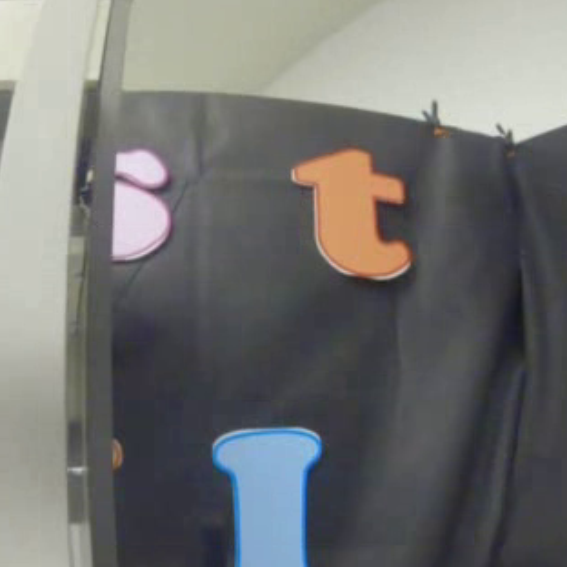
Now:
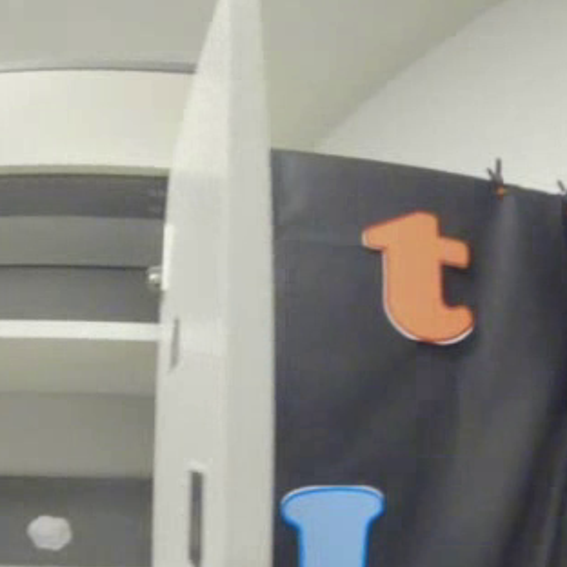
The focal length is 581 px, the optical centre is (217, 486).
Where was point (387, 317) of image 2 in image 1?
[320, 253]
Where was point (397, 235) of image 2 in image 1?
[328, 171]
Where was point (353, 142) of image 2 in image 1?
[290, 89]
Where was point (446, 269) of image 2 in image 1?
[380, 206]
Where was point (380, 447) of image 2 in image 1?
[317, 389]
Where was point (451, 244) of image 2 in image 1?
[385, 181]
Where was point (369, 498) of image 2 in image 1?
[306, 441]
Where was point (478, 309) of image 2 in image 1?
[416, 246]
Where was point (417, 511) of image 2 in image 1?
[360, 456]
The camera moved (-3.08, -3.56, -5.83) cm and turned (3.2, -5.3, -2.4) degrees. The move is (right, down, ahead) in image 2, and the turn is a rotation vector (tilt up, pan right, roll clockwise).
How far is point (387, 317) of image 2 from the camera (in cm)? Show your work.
Match in image 1: (320, 253)
Lens distortion: too large to triangulate
Depth ≈ 82.8 cm
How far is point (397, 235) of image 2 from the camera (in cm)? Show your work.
Match in image 1: (328, 171)
Lens distortion: too large to triangulate
Depth ≈ 83.6 cm
